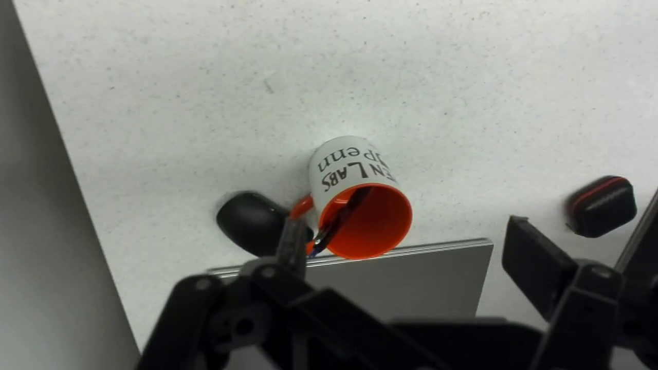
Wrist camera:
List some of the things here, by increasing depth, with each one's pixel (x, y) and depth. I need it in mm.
- white and orange mug: [341, 166], 339 mm
- black computer mouse: [255, 223], 403 mm
- black case: [607, 203], 455 mm
- silver laptop: [430, 281], 497 mm

